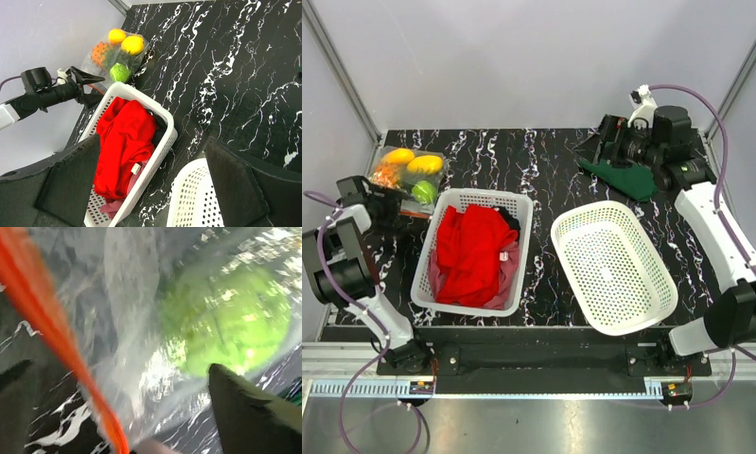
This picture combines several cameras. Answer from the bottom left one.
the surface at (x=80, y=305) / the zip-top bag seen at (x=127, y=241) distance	1.6 in.
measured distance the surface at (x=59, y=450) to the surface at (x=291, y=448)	7.5 in.
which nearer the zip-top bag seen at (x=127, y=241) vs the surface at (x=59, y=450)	The zip-top bag seen at (x=127, y=241).
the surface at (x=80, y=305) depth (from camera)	7.0 in.
